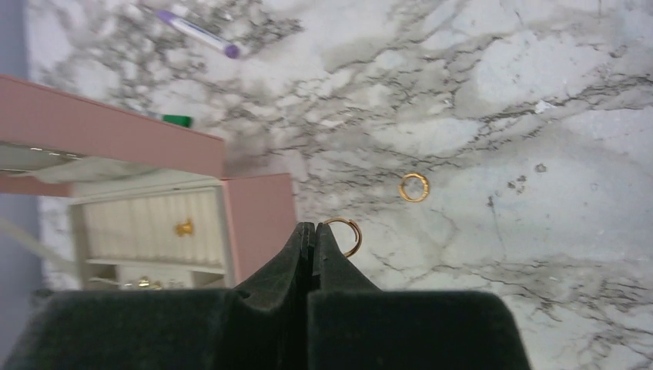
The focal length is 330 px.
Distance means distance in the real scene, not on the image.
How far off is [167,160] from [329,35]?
0.16 meters

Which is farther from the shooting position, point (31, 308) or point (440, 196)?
point (31, 308)

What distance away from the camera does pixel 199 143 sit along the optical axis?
8.50 inches

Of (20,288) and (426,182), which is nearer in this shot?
(426,182)

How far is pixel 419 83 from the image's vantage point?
0.774 ft

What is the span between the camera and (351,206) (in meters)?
0.27

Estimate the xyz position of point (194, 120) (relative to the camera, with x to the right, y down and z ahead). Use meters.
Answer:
(-0.143, -0.071, 0.357)

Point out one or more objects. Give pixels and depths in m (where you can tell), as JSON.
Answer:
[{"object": "box", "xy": [257, 216], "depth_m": 0.257}, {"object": "thin gold hoop", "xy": [348, 235]}, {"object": "purple-tipped pen", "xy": [199, 32], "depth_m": 0.327}, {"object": "green-capped pen", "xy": [177, 120]}]

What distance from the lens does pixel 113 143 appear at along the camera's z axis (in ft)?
0.56

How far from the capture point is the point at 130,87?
1.344 ft

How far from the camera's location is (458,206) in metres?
0.23

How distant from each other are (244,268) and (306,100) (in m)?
0.14

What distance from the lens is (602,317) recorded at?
0.20 meters

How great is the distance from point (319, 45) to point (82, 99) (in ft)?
0.58

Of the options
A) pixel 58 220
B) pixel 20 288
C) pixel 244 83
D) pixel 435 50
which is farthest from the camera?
pixel 20 288

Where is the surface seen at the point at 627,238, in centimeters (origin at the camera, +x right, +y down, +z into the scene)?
(16.9, 2.9, 18.6)

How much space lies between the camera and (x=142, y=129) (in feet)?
0.60

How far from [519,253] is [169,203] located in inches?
10.57
